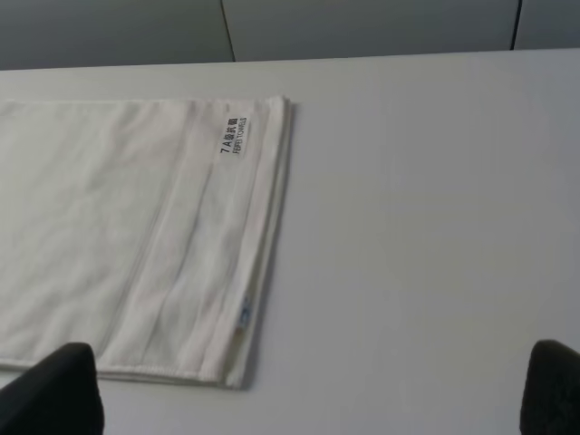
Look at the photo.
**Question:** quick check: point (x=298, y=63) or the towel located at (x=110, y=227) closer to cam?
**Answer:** towel located at (x=110, y=227)

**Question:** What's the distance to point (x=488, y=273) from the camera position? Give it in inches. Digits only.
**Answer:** 17.0

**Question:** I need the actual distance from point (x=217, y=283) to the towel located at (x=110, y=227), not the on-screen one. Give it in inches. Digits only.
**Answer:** 5.2

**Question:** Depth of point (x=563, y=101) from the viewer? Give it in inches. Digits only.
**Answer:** 21.8

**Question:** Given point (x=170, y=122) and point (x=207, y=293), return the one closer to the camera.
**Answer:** point (x=207, y=293)

